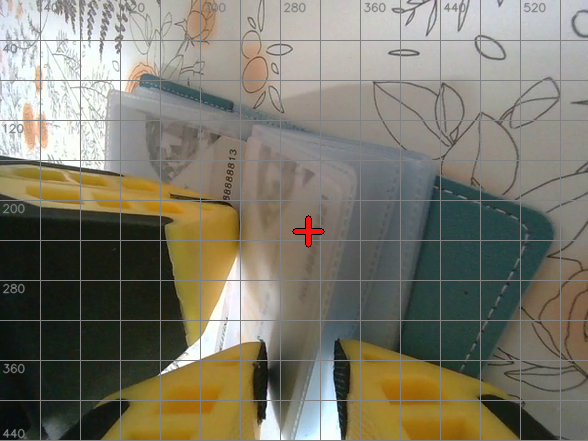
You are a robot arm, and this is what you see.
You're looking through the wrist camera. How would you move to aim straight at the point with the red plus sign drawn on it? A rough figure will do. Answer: Right: 0 centimetres, then up: 4 centimetres.
